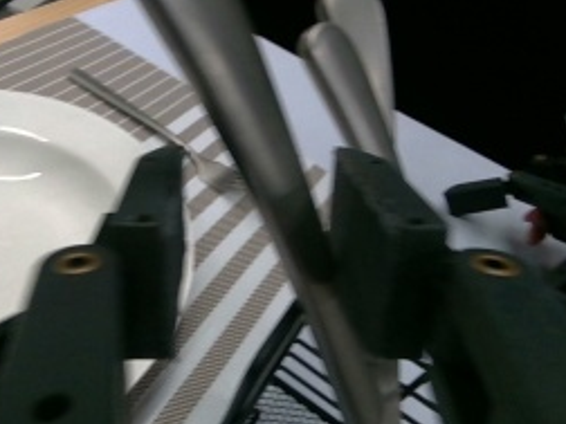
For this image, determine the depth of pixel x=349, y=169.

Around 95 millimetres.

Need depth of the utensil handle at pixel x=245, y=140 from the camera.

Around 86 millimetres.

